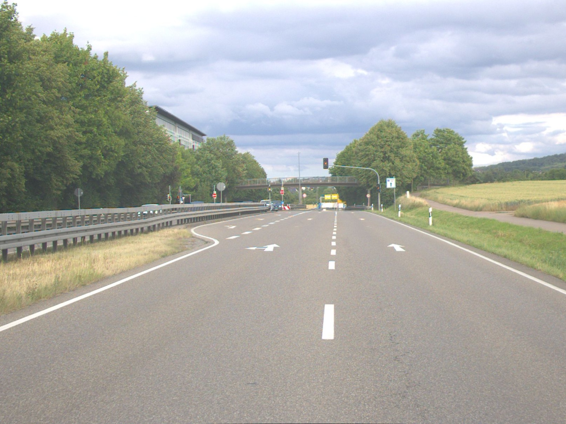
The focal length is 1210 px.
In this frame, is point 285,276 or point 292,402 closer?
point 292,402

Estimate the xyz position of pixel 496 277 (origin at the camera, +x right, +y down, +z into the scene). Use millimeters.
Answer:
(3858, 1174, 21808)

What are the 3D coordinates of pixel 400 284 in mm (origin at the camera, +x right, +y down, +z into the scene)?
(1951, 1195, 20112)

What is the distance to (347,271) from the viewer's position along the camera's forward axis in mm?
23505

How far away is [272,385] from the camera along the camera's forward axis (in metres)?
9.59

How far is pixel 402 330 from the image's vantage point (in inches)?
532

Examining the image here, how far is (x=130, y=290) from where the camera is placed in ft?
62.1

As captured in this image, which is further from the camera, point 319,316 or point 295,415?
point 319,316

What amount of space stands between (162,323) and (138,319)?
0.55 m

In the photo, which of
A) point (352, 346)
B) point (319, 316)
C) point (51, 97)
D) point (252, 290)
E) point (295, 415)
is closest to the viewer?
point (295, 415)

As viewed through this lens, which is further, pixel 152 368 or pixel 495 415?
pixel 152 368

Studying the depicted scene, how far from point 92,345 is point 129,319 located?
2.52m

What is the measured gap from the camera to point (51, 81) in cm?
6908

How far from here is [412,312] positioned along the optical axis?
15458mm

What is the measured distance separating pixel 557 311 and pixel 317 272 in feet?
25.4

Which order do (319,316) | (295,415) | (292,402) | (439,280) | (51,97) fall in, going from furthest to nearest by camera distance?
(51,97) → (439,280) → (319,316) → (292,402) → (295,415)

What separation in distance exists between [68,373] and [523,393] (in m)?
3.76

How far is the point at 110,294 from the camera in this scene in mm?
18241

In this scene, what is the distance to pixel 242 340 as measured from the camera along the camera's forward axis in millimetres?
12603

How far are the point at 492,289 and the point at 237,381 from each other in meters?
10.0

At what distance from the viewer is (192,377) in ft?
32.8

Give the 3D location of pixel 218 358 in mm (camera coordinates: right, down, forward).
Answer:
(-596, 1332, 11137)

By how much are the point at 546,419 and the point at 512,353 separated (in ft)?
11.2
